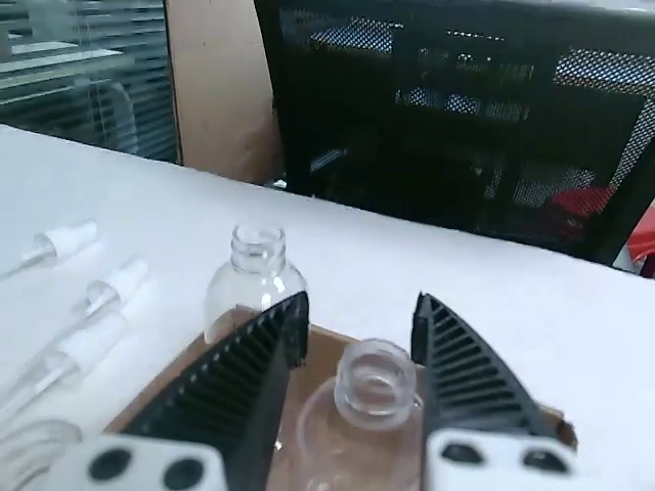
[request] How far is point (90, 208) from where the picture was taken? Use a full sentence.
[reply] In camera coordinates, point (90, 208) has a depth of 37.4 cm.
[request] Identify whichever of point (498, 29) and point (345, 42) lies farther from the camera. Use a full sentence.
[reply] Out of point (498, 29) and point (345, 42), the one further from the camera is point (345, 42).
[request] I'd like the distance from the camera to point (156, 348). Use a full sentence.
[reply] The camera is separated from point (156, 348) by 25.6 cm.
[request] need distance point (90, 208) to point (156, 348)
Use a full sentence.
[reply] Between point (90, 208) and point (156, 348), the distance is 17.3 cm.
[request] Give me the depth of point (161, 241). Use a full sentence.
[reply] In this image, the depth of point (161, 241) is roughly 34.4 cm.
[request] point (590, 373) or point (67, 133) nearer to camera
Use a full sentence.
[reply] In the depth comparison of point (590, 373) and point (67, 133), the closer one is point (590, 373).
